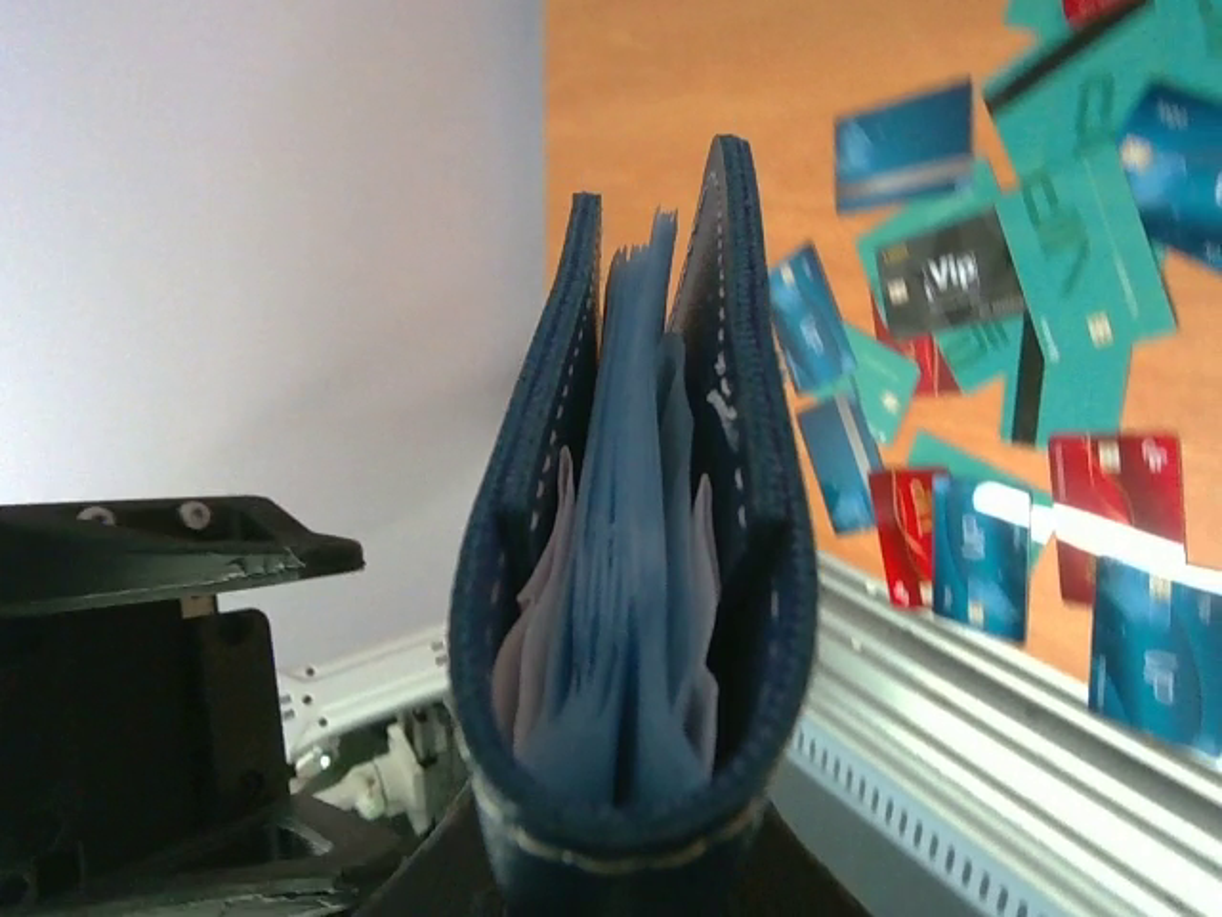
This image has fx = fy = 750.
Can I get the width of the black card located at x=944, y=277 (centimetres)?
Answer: 7.2 cm.
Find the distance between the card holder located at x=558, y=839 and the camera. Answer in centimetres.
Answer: 5.2 cm.
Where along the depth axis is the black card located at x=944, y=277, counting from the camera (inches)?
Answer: 15.4 in.
